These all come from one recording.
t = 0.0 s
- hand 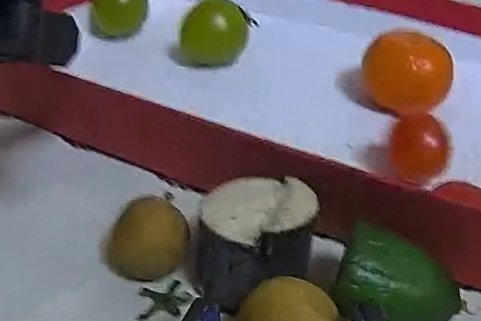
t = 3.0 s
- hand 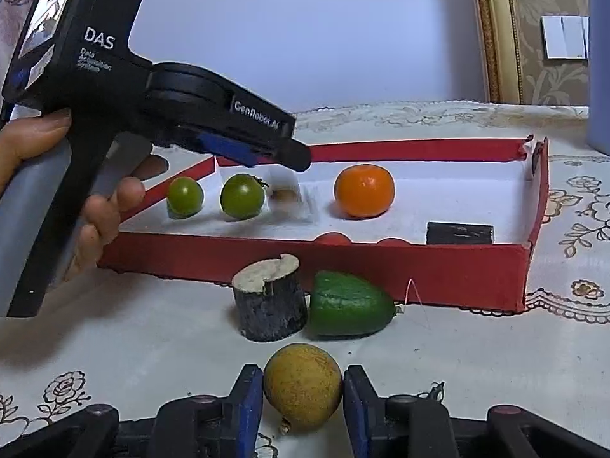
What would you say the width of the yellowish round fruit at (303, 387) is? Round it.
1 in

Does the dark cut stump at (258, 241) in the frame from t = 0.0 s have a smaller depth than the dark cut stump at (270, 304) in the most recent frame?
yes

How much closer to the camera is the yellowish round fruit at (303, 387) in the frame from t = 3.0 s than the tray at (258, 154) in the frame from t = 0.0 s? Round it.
3 in

